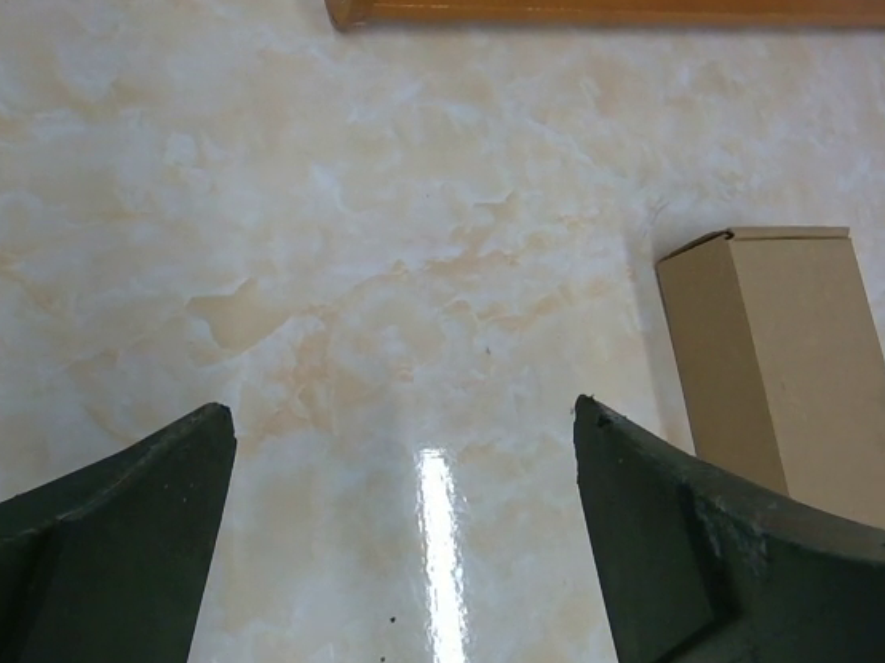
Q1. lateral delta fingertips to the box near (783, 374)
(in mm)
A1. Right 184 millimetres.

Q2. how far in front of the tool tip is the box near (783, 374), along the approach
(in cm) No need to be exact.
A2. Approximately 10 centimetres.

